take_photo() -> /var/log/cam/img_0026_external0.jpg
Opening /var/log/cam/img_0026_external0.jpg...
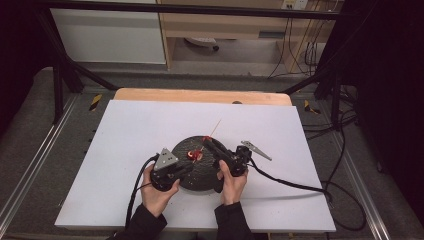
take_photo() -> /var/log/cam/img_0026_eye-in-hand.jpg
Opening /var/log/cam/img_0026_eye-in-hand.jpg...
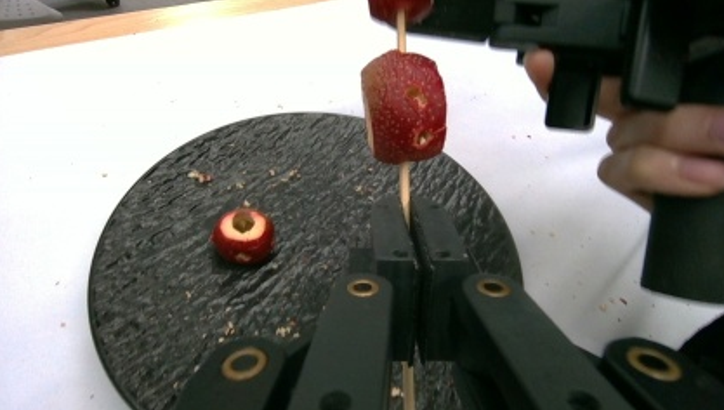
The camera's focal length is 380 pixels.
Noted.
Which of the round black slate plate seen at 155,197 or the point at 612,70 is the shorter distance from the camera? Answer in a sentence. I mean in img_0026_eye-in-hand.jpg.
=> The nearer to the camera, of the round black slate plate seen at 155,197 and the point at 612,70, is the point at 612,70.
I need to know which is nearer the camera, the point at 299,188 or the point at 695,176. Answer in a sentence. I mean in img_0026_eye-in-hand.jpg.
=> Looking at the point at 299,188 and the point at 695,176, what sits nearer the lens is the point at 695,176.
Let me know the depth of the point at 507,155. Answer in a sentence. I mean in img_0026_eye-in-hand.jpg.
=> Seen from the camera, the point at 507,155 lies at a depth of 29.8 centimeters.
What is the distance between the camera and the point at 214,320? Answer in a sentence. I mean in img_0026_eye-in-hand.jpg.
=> The depth of the point at 214,320 is 16.7 centimeters.
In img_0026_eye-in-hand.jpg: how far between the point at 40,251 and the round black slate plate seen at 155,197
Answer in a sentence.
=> From the point at 40,251 to the round black slate plate seen at 155,197 it is 6.2 centimeters.
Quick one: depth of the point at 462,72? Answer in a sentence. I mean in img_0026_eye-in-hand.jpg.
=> The estimated depth of the point at 462,72 from the camera is 38.2 centimeters.
